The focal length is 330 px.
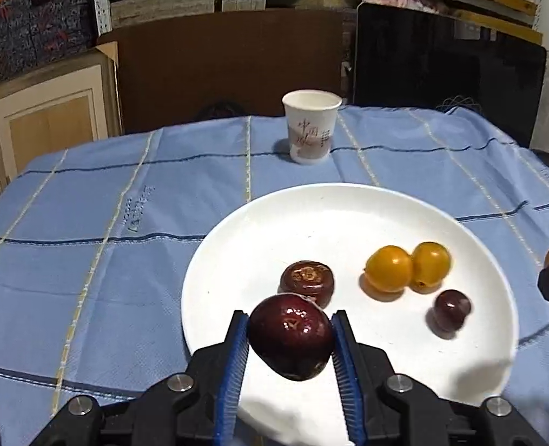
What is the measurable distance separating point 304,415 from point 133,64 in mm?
1227

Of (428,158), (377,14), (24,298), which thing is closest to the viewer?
(24,298)

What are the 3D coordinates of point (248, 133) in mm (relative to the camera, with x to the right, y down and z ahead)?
(-41, -139, 501)

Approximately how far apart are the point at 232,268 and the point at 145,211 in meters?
0.154

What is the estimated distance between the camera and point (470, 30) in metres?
0.992

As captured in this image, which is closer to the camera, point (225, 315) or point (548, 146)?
point (225, 315)

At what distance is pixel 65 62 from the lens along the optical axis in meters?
0.951

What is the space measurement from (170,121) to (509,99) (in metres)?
1.474

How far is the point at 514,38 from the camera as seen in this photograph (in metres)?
1.000

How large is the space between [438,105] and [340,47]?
462 millimetres

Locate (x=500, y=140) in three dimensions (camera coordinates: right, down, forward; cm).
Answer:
(40.0, -15.3, 48.2)

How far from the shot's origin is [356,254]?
0.296 meters

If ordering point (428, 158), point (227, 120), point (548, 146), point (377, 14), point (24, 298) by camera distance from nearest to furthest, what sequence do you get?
point (24, 298) < point (428, 158) < point (227, 120) < point (377, 14) < point (548, 146)

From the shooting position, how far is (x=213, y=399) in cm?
7.0

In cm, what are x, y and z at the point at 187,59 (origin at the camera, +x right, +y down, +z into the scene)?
(-31.3, -58.9, 106.5)

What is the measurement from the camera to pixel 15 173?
1.057 m

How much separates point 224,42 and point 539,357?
1211mm

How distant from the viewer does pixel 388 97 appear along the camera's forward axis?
3.818 ft

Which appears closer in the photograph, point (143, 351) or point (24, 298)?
point (143, 351)

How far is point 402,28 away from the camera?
99.6 cm

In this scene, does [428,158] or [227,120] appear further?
[227,120]

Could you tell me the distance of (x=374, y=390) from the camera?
0.235 feet

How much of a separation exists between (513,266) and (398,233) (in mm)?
137
